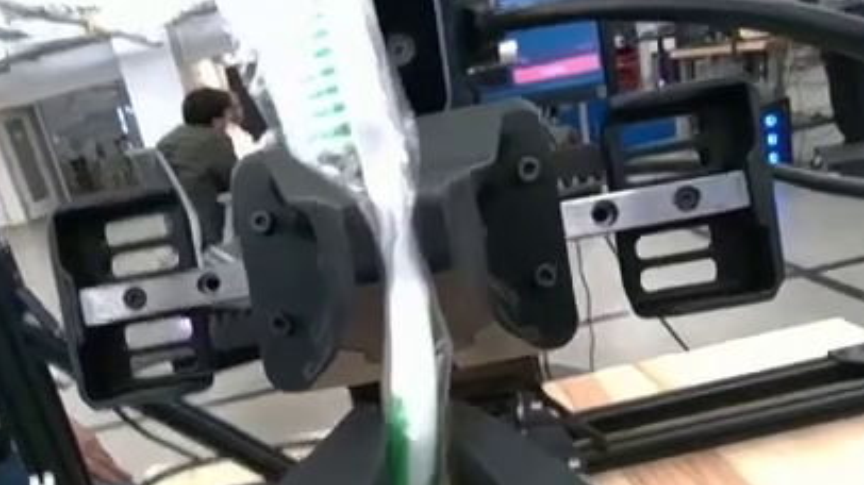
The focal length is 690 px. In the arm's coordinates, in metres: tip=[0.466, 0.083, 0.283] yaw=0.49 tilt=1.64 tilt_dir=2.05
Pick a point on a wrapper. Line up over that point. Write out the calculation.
Wrapper: pixel (296, 5)
Going straight down, the gripper lands at: (417, 431)
Error right in the picture ≈ -0.002 m
Error up in the picture ≈ 0.013 m
Picture right, in the arm's axes = (cos(yaw), sin(yaw)) = (cos(0.49), sin(0.49)) = (0.882, 0.471)
Picture up, in the arm's axes = (-sin(yaw), cos(yaw)) = (-0.471, 0.882)
Move = error right * picture right + error up * picture up = -0.002 * (0.882, 0.471) + 0.013 * (-0.471, 0.882) = (-0.008, 0.011) m
Target = tip + move = (0.466, 0.083) + (-0.008, 0.011) = (0.458, 0.094) m
Length of the move = sqrt((-0.008)^2 + 0.011^2) = 0.014 m
Lined up already (within 0.02 m)? 0.014 < 0.02, so yes
